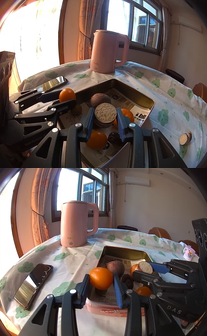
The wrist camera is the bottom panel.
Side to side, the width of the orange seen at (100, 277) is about 3.7 centimeters.
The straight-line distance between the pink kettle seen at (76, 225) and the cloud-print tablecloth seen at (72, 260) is 16.5 centimeters.
